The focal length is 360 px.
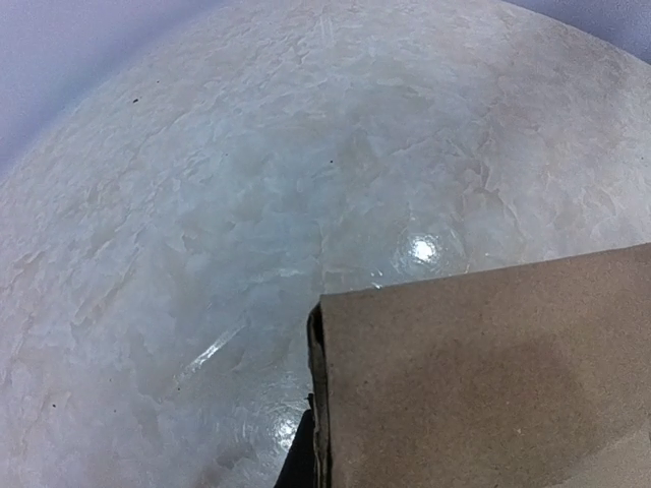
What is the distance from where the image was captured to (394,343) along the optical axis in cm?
6.2

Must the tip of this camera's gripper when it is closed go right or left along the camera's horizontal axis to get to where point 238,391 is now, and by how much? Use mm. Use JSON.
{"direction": "left", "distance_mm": 49}

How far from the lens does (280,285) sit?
210mm

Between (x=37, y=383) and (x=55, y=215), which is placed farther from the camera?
(x=55, y=215)

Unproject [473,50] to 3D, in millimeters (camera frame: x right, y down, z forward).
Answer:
(157, -208, 324)

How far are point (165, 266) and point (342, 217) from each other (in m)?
0.124

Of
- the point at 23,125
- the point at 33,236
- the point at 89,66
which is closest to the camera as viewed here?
the point at 33,236

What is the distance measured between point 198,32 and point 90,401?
0.483m

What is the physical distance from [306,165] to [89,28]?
0.419 m

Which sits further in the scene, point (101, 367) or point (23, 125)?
point (23, 125)

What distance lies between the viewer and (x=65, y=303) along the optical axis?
0.730ft

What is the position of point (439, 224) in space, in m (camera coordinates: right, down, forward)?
(0.071, -0.013, 0.218)

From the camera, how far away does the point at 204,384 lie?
0.600ft

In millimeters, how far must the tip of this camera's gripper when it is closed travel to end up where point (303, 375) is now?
88

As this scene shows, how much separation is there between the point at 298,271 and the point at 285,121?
0.143m

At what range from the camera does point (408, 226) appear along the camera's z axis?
220 mm

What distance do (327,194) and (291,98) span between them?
12.3 cm

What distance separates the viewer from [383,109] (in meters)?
0.282

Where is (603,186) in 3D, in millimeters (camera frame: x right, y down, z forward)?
(212, -44, 215)

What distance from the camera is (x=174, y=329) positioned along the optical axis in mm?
202

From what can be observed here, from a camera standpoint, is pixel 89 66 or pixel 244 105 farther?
pixel 89 66

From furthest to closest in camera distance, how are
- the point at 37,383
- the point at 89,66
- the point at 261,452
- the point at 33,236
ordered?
1. the point at 89,66
2. the point at 33,236
3. the point at 37,383
4. the point at 261,452

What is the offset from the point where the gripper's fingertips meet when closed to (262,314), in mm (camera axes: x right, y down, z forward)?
(-38, -11, 107)

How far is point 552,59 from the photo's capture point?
30.9 centimetres

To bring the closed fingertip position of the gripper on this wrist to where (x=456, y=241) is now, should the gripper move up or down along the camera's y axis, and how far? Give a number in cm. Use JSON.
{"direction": "up", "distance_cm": 5.3}

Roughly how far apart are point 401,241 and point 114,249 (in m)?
0.209

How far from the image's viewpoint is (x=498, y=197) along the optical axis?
0.223 m
